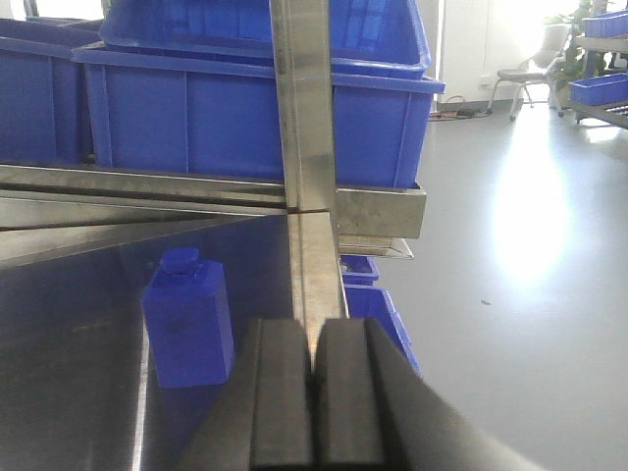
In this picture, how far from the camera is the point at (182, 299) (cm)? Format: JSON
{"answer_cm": 31.0}
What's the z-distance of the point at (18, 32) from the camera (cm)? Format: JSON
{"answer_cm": 73.6}
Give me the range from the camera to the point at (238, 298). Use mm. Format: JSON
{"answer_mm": 431}
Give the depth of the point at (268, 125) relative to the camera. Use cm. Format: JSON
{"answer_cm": 64.9}
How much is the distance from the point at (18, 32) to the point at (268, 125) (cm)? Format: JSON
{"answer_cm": 42.1}
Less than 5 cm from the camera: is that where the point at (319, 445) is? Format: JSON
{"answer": false}
